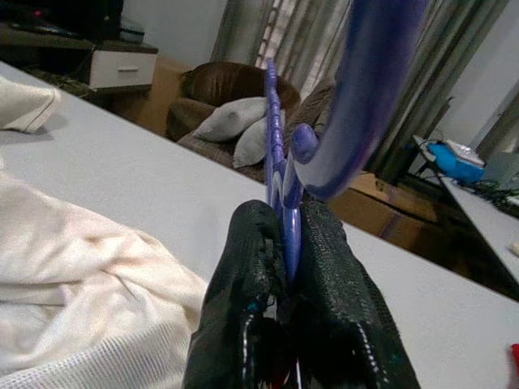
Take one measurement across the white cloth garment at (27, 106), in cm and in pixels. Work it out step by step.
Physical size ≈ 7.2 cm
Edge pixels: (25, 132), (30, 86)
Size in the image = √((30 - 25)² + (132 - 86)²) = 46 px
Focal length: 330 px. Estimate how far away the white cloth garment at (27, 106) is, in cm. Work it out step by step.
Distance from the camera = focal length × physical size / size in the image = 330 × 7.2 / 46 = 51.7 cm
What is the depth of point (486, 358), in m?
0.422
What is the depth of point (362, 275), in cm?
6.5
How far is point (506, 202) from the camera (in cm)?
107.2
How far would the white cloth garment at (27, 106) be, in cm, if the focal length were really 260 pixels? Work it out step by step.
Distance from the camera = focal length × physical size / size in the image = 260 × 7.2 / 46 = 40.7 cm
